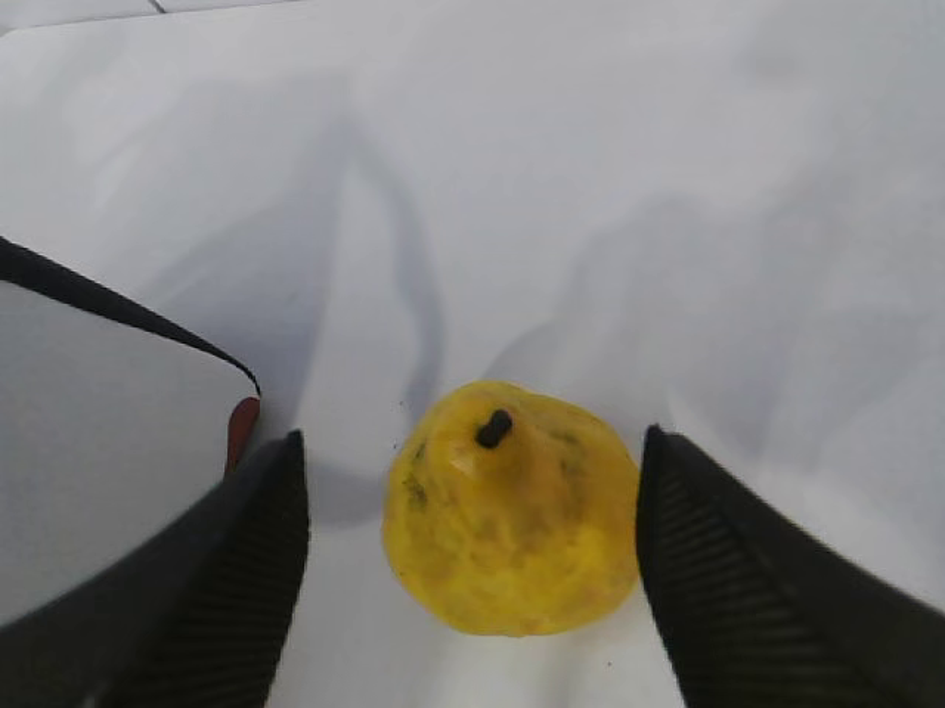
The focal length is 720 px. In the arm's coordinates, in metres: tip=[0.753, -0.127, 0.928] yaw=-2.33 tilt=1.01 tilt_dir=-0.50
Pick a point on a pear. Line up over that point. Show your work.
Pear: at (510, 509)
Where the gripper would land: (562, 553)
Error right in the image ≈ -0.007 m
Error up in the image ≈ 0.006 m
Image right, in the arm's axes = (cos(yaw), sin(yaw)) = (cos(-2.33), sin(-2.33)) = (-0.688, -0.725)
Image up, in the arm's axes = (-sin(yaw), cos(yaw)) = (0.725, -0.688)
Move = error right × image right + error up × image up = -0.007 × (-0.688, -0.725) + 0.006 × (0.725, -0.688) = (0.009, 0.001) m
Target = tip + move = (0.753, -0.127) + (0.009, 0.001) = (0.762, -0.126) m
Length of the move = √(0.009² + 0.001²) = 0.009 m
Lined up before moving (within 0.02 m)? 0.009 < 0.02, so yes
